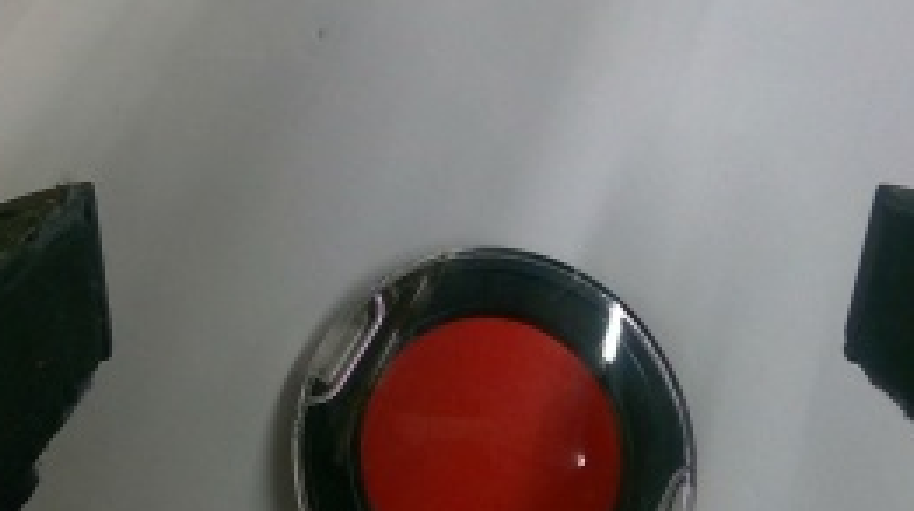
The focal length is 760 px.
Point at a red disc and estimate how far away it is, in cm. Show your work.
Pixel: (488, 449)
Endpoints: (362, 449), (618, 449)
Size in pixels = 618 − 362 = 256 px
Physical size ≈ 4.0 cm
Distance = focal length × physical size ÷ size in pixels = 760 × 4.0 ÷ 256 = 11.9 cm
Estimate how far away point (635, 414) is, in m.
0.122
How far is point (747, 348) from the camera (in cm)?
13.5
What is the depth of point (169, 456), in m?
0.126
